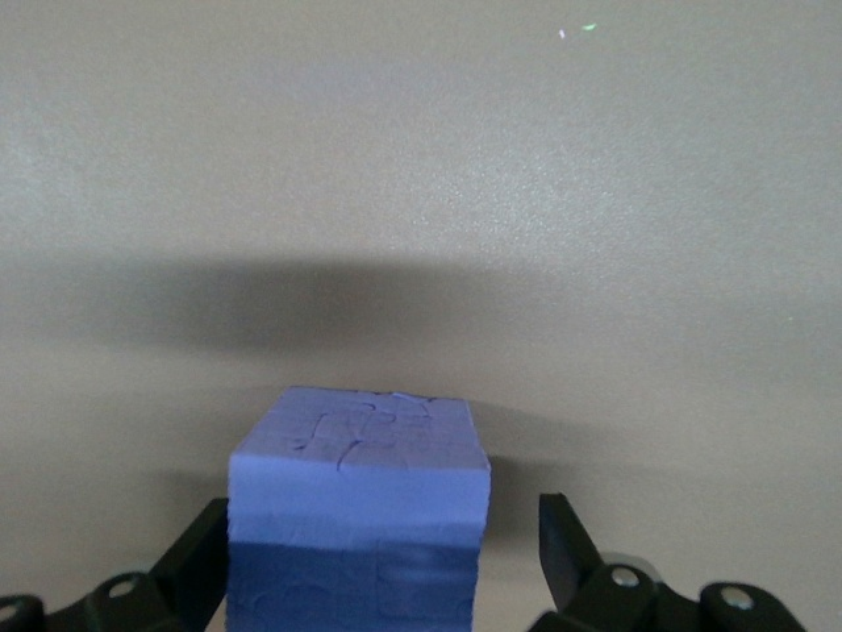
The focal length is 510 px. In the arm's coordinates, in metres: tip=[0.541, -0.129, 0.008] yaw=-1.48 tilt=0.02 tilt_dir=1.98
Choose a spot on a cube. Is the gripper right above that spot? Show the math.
Cube: pixel (358, 520)
Spot straight below the gripper: (390, 503)
Error right in the picture: about -0.004 m
Error up in the picture: about 0.019 m (measured in the arm's xy plane; from this camera angle, the point appears below the landing spot)
Picture right, in the arm's axes = (cos(yaw), sin(yaw)) = (cos(-1.48), sin(-1.48)) = (0.091, -0.996)
Picture up, in the arm's axes = (-sin(yaw), cos(yaw)) = (0.996, 0.091)
Move = error right * picture right + error up * picture up = -0.004 * (0.091, -0.996) + 0.019 * (0.996, 0.091) = (0.019, 0.006) m
New position = tip + move = (0.541, -0.129) + (0.019, 0.006) = (0.560, -0.123) m
Distance to move = sqrt(0.019^2 + 0.006^2) = 0.01992 m
Lined up (within 0.02 m)? 0.01992 < 0.02, so yes
